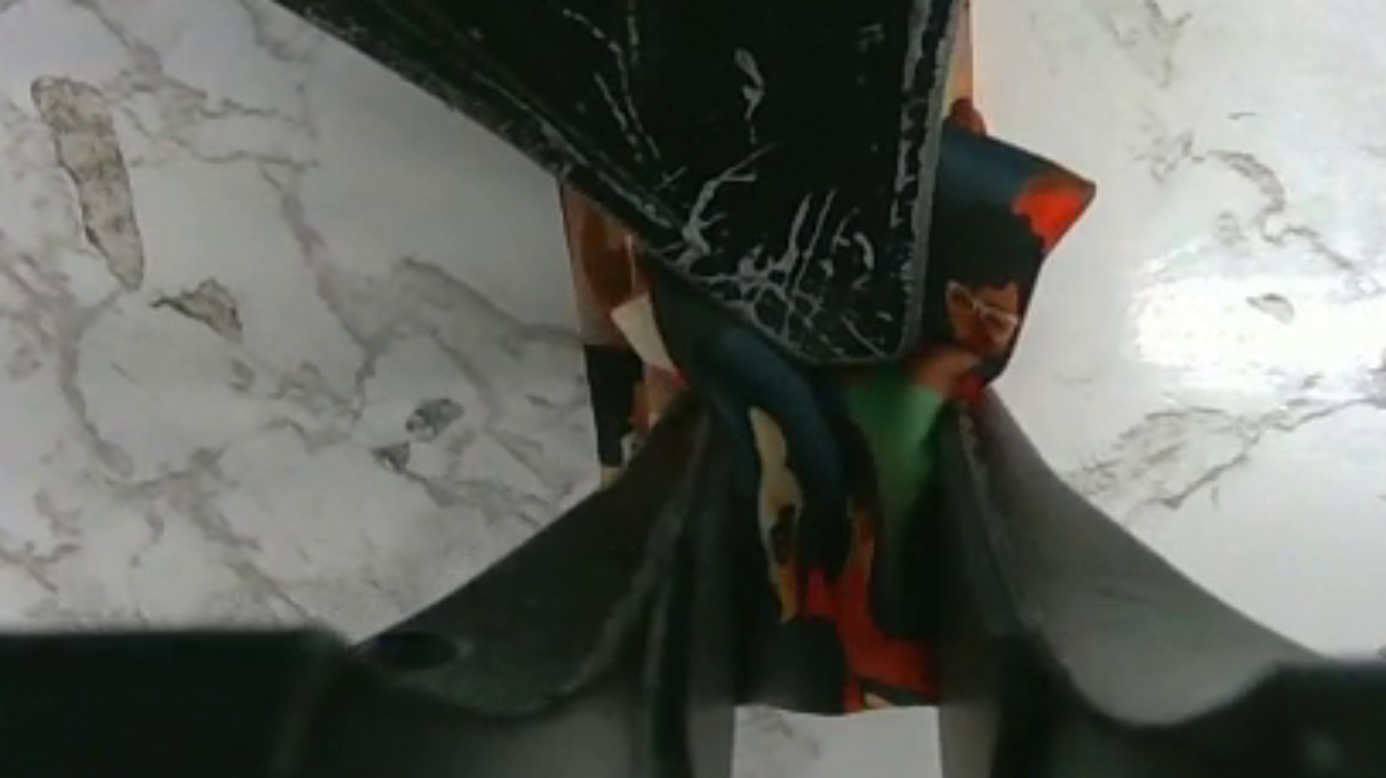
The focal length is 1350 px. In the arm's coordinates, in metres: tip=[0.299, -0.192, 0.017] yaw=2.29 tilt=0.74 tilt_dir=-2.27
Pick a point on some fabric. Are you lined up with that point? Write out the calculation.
Fabric: at (844, 547)
Where the gripper would land, going straight down: (841, 394)
Error right in the picture ≈ 0.003 m
Error up in the picture ≈ -0.008 m
Picture right, in the arm's axes = (cos(yaw), sin(yaw)) = (cos(2.29), sin(2.29)) = (-0.659, 0.752)
Picture up, in the arm's axes = (-sin(yaw), cos(yaw)) = (-0.752, -0.659)
Move = error right × picture right + error up × picture up = 0.003 × (-0.659, 0.752) + (-0.008) × (-0.752, -0.659) = (0.004, 0.008) m
Target = tip + move = (0.299, -0.192) + (0.004, 0.008) = (0.303, -0.184) m
Distance to move = √(0.004² + 0.008²) = 0.009 m
Lined up (within 0.02 m)? 0.009 < 0.02, so yes
